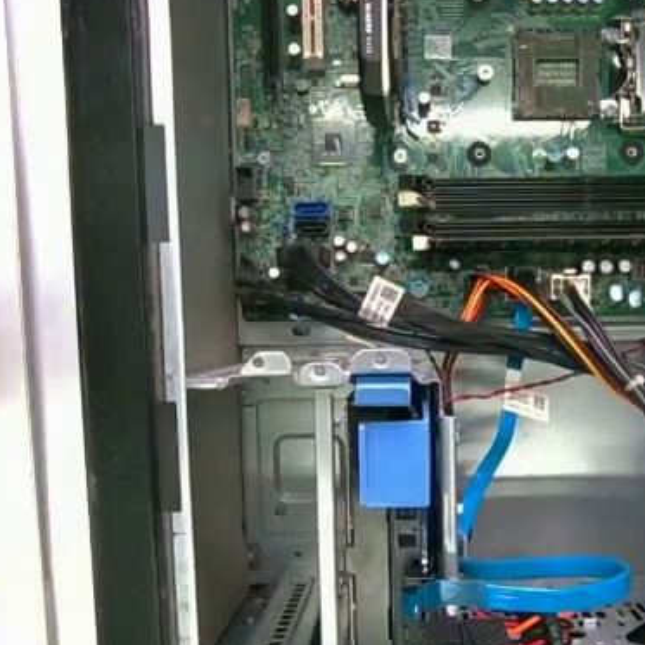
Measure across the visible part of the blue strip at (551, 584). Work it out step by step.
Real size: about 6.8 cm
Edges: (418, 588), (629, 583)
Size in pixels = sqrt((629 - 418)^2 + (588 - 583)^2) = 211 px
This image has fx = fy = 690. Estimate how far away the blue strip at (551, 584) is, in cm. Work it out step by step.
Depth = focal length * real size / size in pixels = 690 * 6.8 / 211 = 22.2 cm
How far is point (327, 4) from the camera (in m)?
0.326
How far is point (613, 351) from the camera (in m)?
0.292
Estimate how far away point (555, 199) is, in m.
0.333
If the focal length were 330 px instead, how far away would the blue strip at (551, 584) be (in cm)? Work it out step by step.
Depth = focal length * real size / size in pixels = 330 * 6.8 / 211 = 10.6 cm
